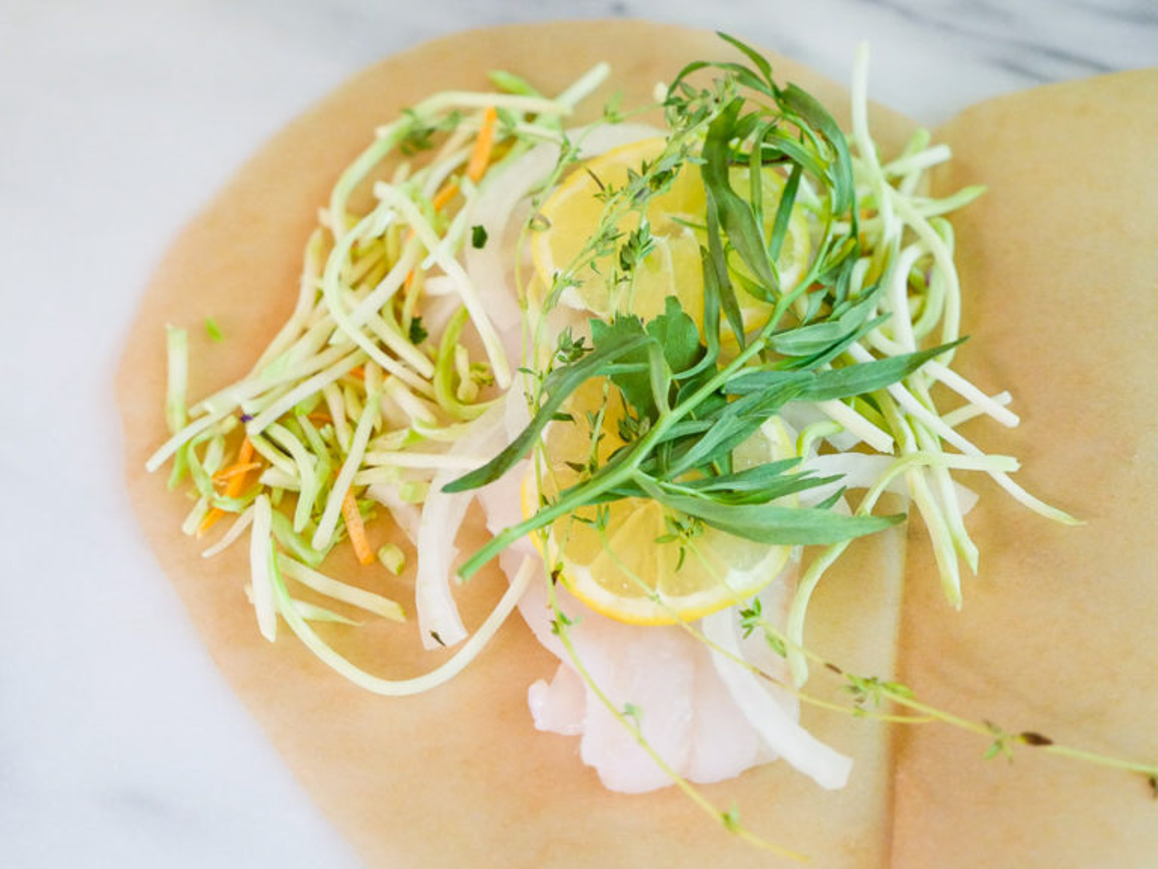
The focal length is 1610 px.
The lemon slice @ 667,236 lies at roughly 34.7 centimetres from the camera.
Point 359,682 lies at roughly 34.6 centimetres from the camera.
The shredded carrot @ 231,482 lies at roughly 36.8 centimetres from the camera.
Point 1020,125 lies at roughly 38.8 centimetres from the camera.
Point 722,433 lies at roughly 31.3 centimetres from the camera.
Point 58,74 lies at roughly 41.5 centimetres from the camera.
